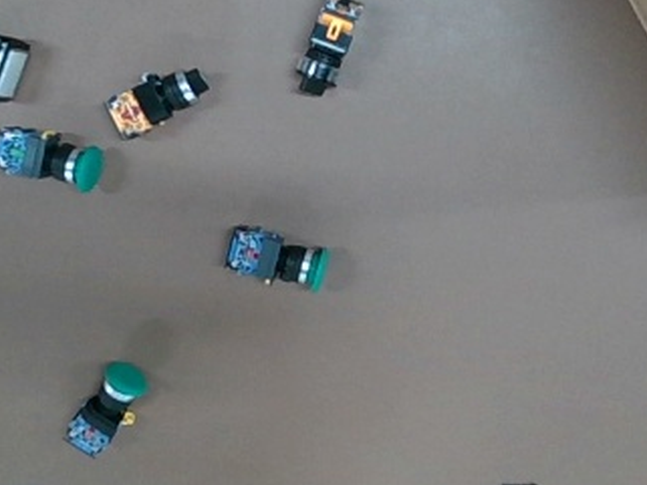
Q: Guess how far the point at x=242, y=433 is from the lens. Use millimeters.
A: about 679 millimeters
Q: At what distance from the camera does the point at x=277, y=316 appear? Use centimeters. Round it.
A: about 66 centimeters
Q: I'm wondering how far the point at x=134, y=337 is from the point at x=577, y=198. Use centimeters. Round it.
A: about 38 centimeters
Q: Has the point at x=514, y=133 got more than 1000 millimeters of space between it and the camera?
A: nope
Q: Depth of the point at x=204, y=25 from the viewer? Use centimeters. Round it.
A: about 61 centimeters
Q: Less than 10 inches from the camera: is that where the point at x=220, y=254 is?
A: nope
